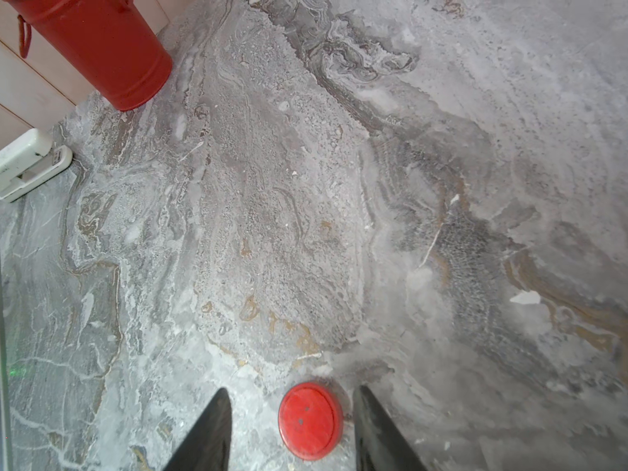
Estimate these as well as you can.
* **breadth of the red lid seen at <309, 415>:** 33 millimetres
